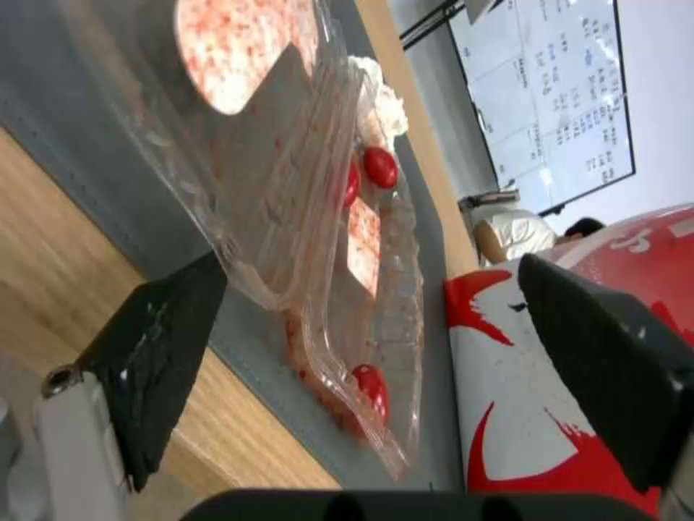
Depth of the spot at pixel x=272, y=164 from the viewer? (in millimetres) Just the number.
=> 173
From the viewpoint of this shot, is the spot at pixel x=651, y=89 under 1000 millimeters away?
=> no
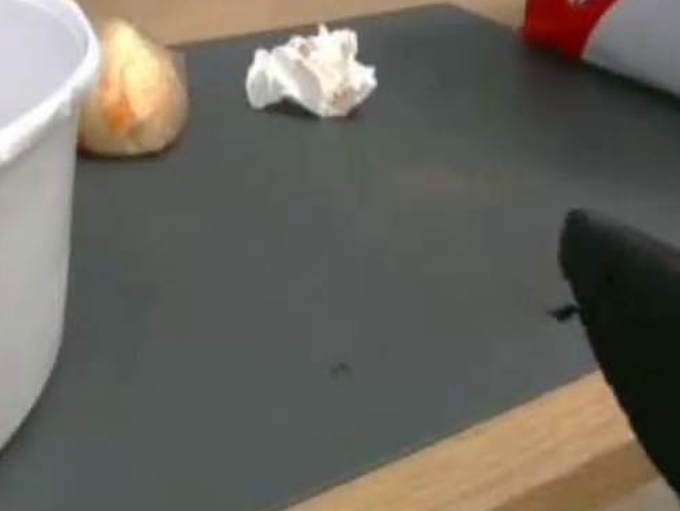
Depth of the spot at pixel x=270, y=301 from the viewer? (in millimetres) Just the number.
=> 291
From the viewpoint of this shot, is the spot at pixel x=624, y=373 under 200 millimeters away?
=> yes
